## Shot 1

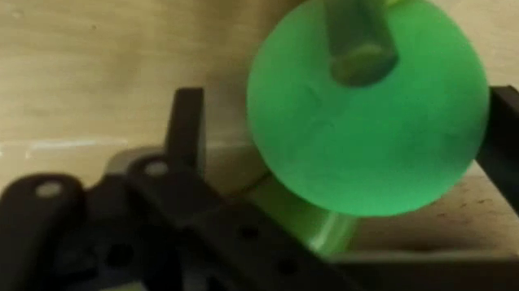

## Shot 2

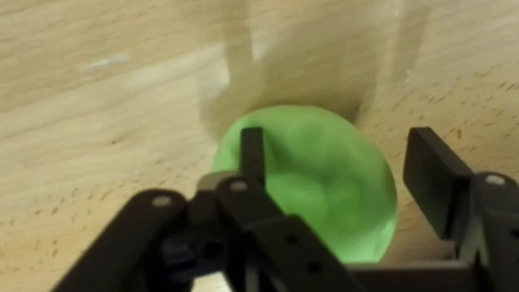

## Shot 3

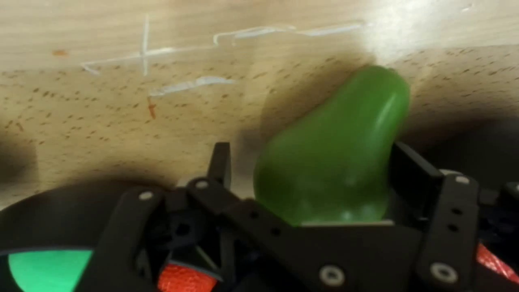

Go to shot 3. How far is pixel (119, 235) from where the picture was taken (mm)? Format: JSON {"result_mm": 87}
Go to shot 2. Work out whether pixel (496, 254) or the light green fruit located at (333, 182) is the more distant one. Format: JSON {"result": "light green fruit located at (333, 182)"}
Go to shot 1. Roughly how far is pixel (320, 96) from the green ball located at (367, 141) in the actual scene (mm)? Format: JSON {"result_mm": 15}
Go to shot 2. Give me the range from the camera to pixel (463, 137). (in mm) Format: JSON {"result_mm": 180}
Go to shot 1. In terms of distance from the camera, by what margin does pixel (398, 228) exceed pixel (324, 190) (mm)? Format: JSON {"result_mm": 86}
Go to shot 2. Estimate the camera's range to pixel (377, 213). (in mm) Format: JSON {"result_mm": 147}
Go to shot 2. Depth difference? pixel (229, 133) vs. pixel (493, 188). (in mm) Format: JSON {"result_mm": 44}
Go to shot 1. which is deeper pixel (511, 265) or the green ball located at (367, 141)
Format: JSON {"result": "green ball located at (367, 141)"}
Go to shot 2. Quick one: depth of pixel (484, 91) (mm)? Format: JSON {"result_mm": 167}
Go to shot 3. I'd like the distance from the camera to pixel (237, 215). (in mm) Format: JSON {"result_mm": 89}
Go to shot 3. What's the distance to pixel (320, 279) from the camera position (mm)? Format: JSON {"result_mm": 67}
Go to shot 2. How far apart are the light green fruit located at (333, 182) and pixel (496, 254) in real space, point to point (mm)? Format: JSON {"result_mm": 64}
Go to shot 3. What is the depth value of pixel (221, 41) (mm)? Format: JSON {"result_mm": 136}
